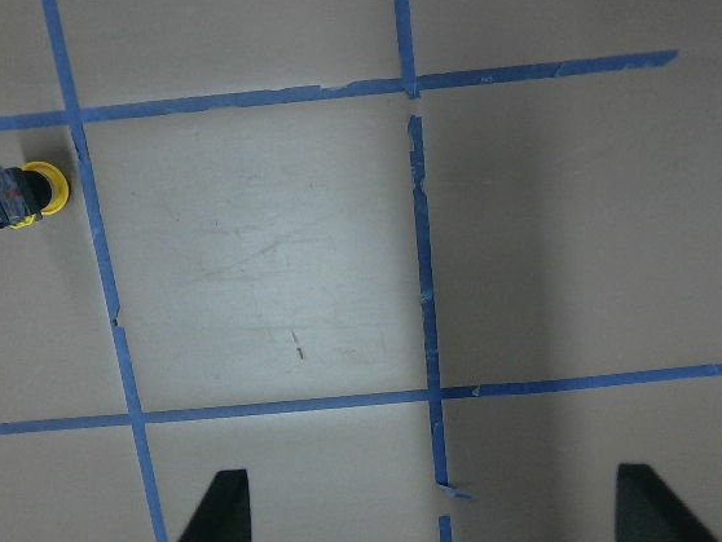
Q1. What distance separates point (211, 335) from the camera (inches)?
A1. 18.6 inches

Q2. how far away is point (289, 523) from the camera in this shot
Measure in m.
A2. 0.515 meters

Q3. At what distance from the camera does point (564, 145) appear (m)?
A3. 0.425 meters

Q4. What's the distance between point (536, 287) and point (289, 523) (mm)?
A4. 287 millimeters

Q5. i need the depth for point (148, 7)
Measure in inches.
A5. 16.2 inches

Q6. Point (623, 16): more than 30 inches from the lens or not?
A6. no

